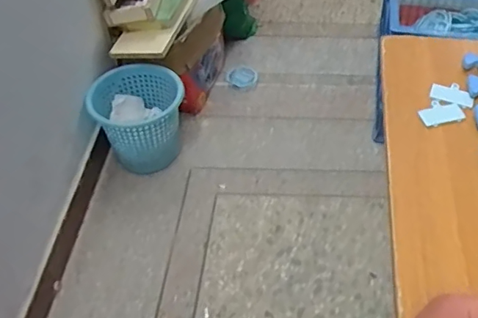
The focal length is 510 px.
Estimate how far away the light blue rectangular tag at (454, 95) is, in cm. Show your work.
Edges: (430, 88), (474, 99)
Physical size ≈ 5.5 cm
Size in the image = √((474 − 430)² + (99 − 88)²) = 45 px
Distance = focal length × physical size ÷ size in the image = 510 × 5.5 ÷ 45 = 62.3 cm
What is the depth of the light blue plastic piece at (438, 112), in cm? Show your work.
Edges: (419, 117), (462, 108)
Physical size ≈ 5.3 cm
Size in the image = √((462 − 419)² + (117 − 108)²) = 44 px
Distance = focal length × physical size ÷ size in the image = 510 × 5.3 ÷ 44 = 61.4 cm
